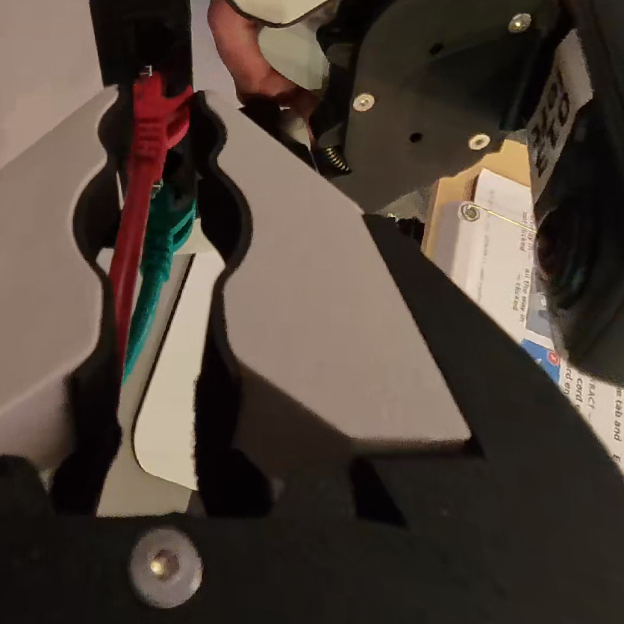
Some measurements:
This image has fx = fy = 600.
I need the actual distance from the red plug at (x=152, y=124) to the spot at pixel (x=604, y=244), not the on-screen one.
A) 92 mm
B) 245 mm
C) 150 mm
A
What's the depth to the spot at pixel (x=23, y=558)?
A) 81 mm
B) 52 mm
B
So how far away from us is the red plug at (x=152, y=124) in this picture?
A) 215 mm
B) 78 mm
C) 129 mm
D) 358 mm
C
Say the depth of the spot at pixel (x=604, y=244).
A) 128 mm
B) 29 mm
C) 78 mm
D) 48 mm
A
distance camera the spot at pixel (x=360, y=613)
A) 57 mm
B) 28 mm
A
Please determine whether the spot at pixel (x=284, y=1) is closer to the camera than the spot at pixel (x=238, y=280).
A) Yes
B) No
B
